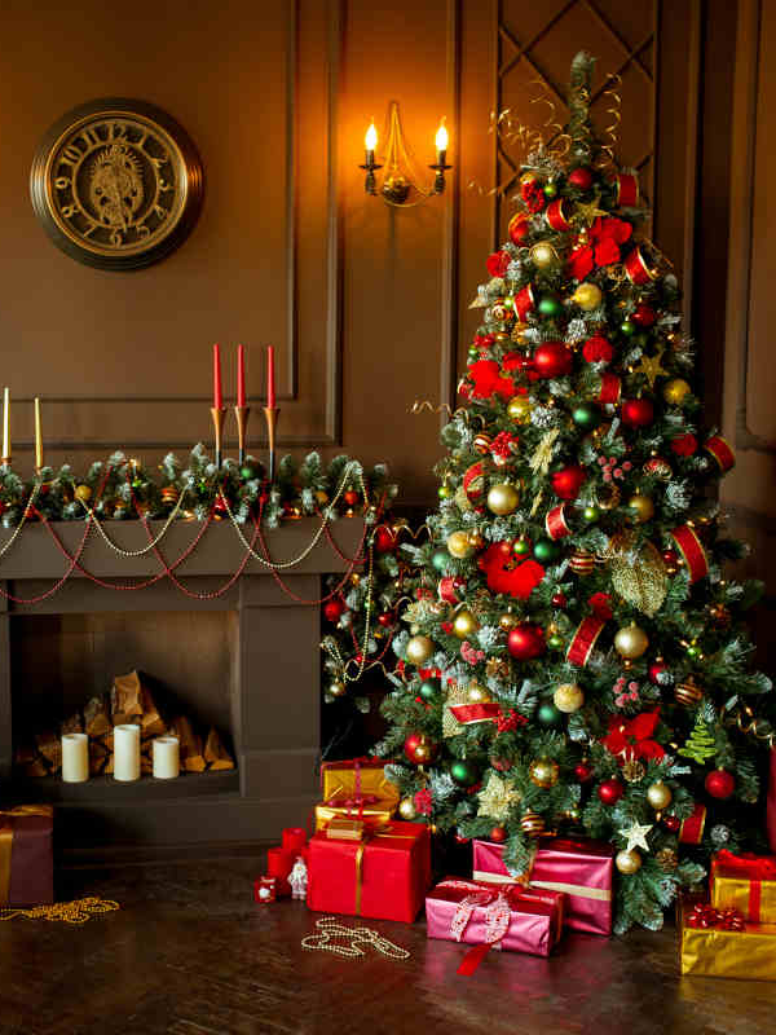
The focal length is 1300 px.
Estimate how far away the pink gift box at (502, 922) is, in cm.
350.2
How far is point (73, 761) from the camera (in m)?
4.199
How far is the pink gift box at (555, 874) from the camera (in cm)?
359.0
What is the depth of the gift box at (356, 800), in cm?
405.9
